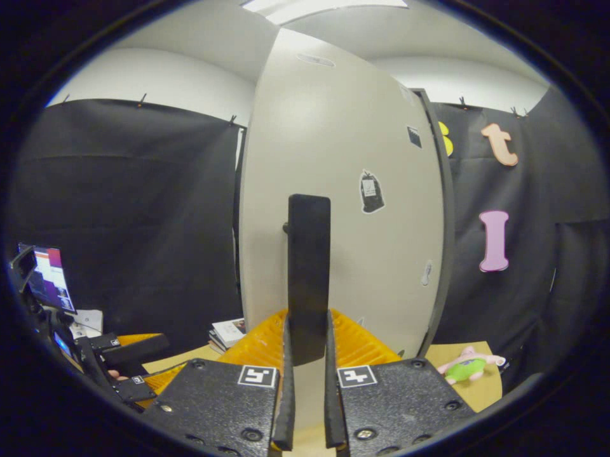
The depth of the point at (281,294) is 14 centimetres.
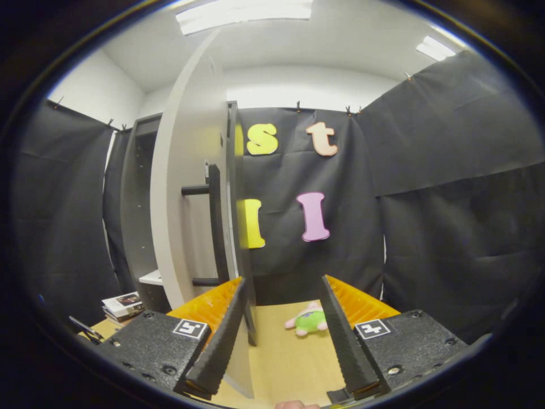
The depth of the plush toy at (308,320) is 47 centimetres.
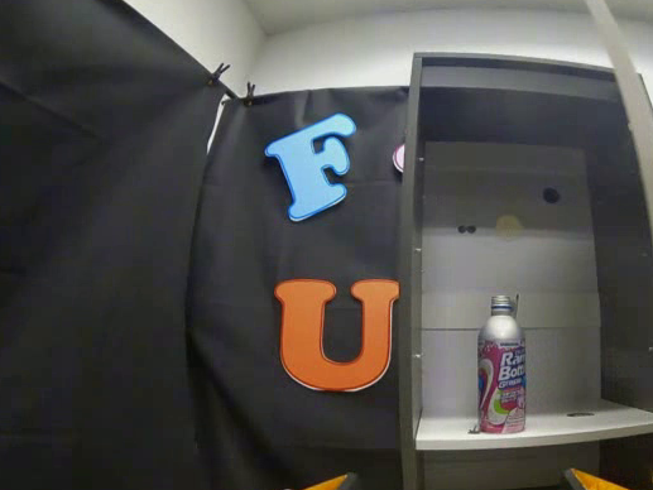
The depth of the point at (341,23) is 208 centimetres.
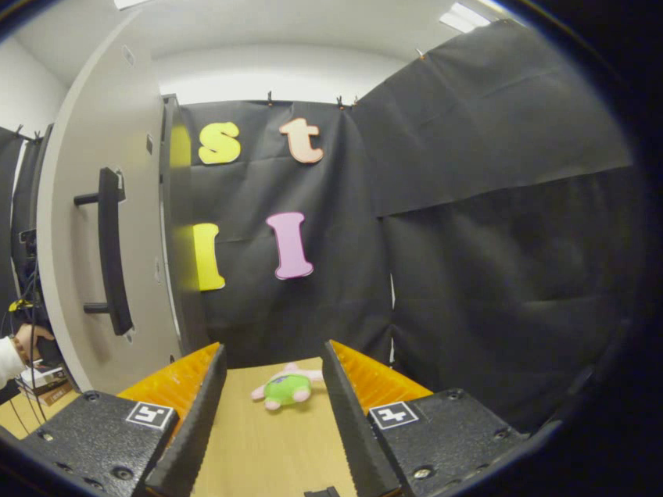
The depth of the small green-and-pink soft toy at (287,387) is 50 centimetres.
